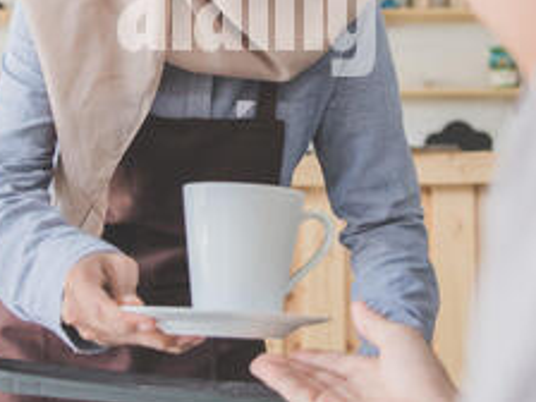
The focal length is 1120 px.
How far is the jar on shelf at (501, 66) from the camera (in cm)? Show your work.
Opposite edges: (498, 44), (506, 88)
Actual size ≈ 22.7 cm
Size in the image = √((506 - 498)² + (88 - 44)²) = 45 px
Depth = focal length × actual size / size in the image = 1120 × 22.7 / 45 = 565.0 cm
